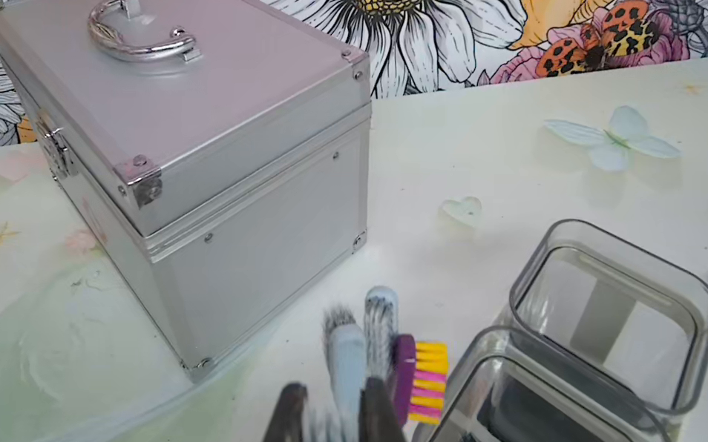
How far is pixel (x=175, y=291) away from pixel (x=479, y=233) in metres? 0.246 metres.
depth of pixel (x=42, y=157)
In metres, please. 0.478 metres.
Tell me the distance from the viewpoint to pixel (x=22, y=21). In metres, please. 0.321 metres.
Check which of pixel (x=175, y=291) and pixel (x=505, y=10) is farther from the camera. Pixel (x=505, y=10).
